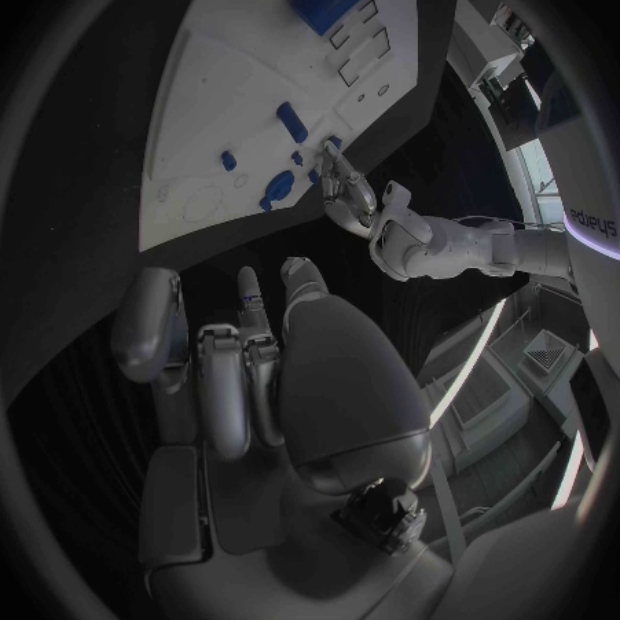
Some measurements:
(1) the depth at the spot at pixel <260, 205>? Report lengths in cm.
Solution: around 32.3 cm
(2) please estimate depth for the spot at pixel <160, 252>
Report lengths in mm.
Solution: around 221 mm
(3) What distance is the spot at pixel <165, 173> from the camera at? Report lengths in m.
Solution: around 0.115 m
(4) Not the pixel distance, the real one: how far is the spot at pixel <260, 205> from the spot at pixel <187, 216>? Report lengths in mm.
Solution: around 150 mm
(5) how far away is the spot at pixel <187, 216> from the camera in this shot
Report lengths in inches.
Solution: around 8.1 in
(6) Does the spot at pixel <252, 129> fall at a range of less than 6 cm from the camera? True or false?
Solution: false
